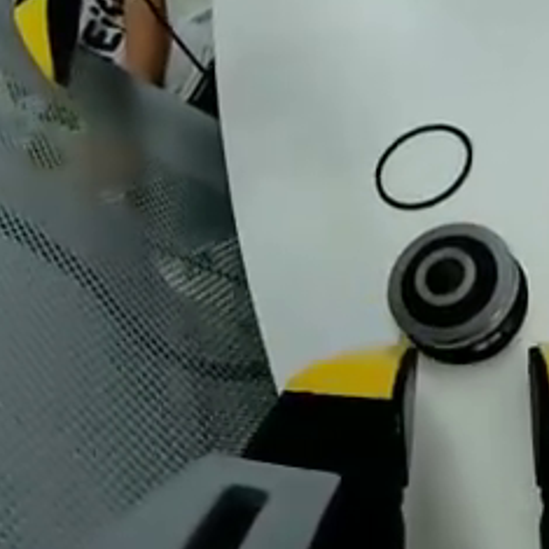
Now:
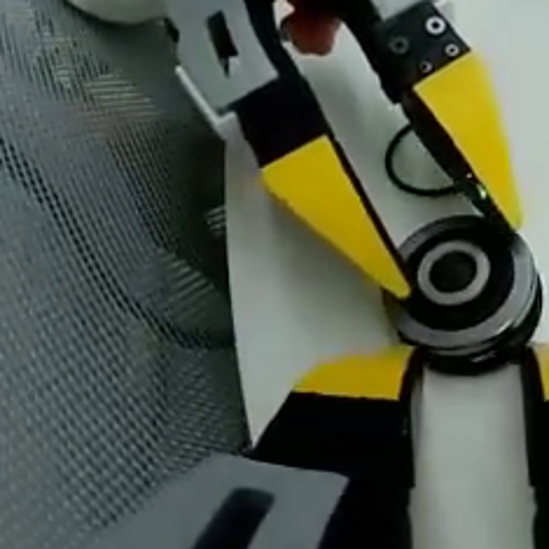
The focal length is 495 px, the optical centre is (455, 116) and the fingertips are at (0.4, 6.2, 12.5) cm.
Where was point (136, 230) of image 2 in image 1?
[159, 283]
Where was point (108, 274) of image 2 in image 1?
[140, 328]
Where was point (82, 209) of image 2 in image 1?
[106, 273]
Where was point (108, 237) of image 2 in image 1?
[134, 294]
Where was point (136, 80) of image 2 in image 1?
[136, 139]
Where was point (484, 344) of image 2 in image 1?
[475, 337]
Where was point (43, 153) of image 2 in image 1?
[61, 228]
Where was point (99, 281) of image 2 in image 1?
[133, 336]
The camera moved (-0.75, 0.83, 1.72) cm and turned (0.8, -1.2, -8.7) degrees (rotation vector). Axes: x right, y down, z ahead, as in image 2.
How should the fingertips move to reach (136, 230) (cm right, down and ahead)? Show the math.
Same point in image 1: (159, 283)
Lens distortion: too large to triangulate
Estimated depth ≈ 17.3 cm
Right of the camera ≈ -13.4 cm
Down from the camera ≈ 4.8 cm
From the fingertips = (right, down, depth) − fingertips = (-13.4, 4.8, 17.3) − (0.4, 6.2, 12.5) = (-13.8, -1.4, 4.8) cm
Would closing now pinch that exact spot? no
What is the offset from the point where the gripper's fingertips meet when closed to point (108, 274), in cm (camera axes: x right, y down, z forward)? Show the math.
Same point in image 1: (140, 328)
Lens distortion: too large to triangulate
Estimated depth ≈ 15.0 cm
Right of the camera ≈ -13.4 cm
Down from the camera ≈ 6.1 cm
From the fingertips = (right, down, depth) − fingertips = (-13.4, 6.1, 15.0) − (0.4, 6.2, 12.5) = (-13.8, -0.1, 2.5) cm
Would closing now pinch that exact spot? no
